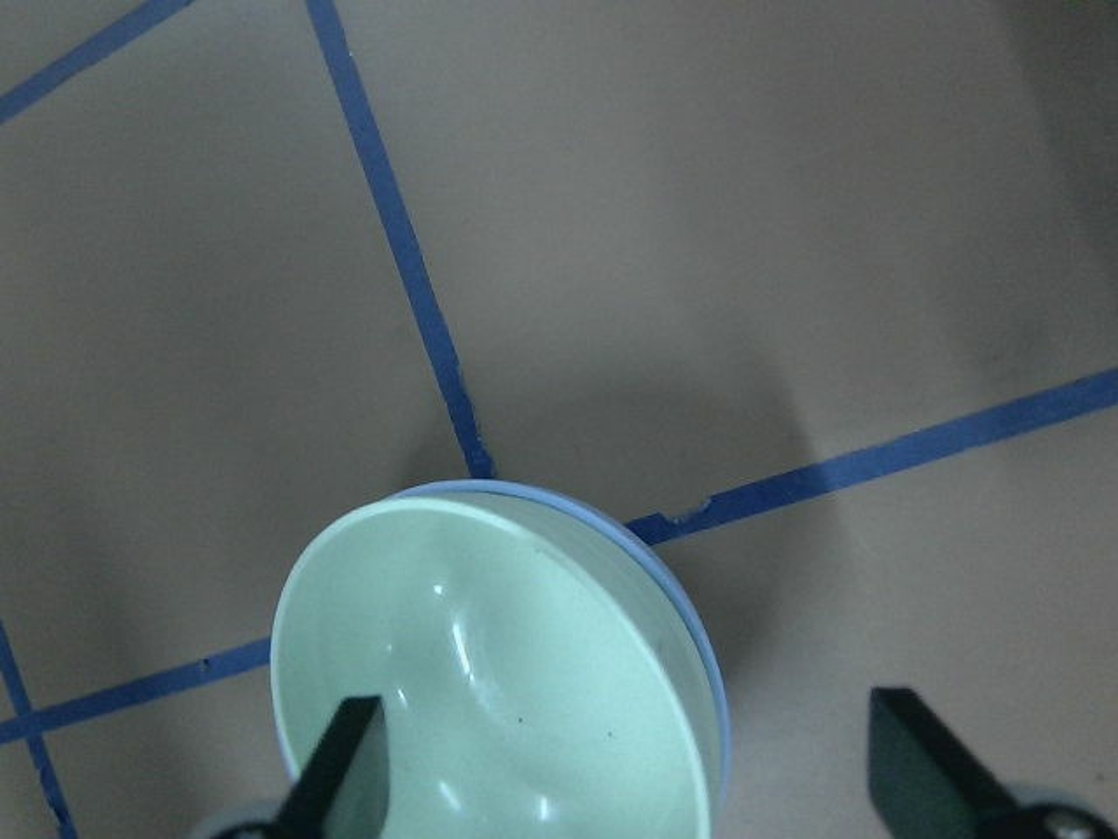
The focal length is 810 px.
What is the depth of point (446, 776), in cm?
26.8
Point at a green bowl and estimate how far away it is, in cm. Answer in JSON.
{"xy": [500, 682], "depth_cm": 27.4}
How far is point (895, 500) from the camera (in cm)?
24.6
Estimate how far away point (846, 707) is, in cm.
25.6
